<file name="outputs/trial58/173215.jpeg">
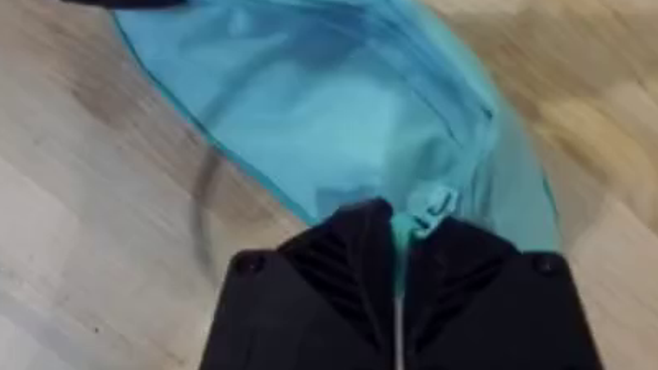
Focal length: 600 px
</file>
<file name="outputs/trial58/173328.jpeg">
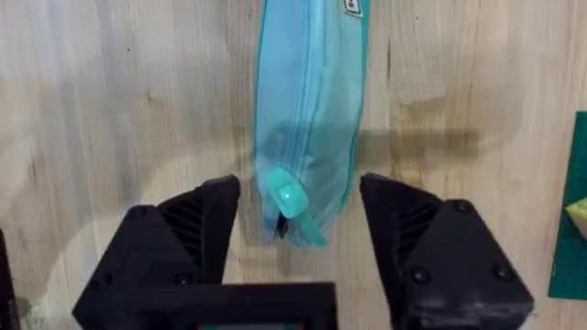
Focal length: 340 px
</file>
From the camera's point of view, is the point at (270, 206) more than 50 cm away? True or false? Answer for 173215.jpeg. False.
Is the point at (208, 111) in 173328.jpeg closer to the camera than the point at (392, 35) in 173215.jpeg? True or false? False.
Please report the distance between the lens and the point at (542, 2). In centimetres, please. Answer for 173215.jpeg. Approx. 26.8 cm.
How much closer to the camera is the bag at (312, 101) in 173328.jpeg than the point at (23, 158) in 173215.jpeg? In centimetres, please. 11.5 cm.
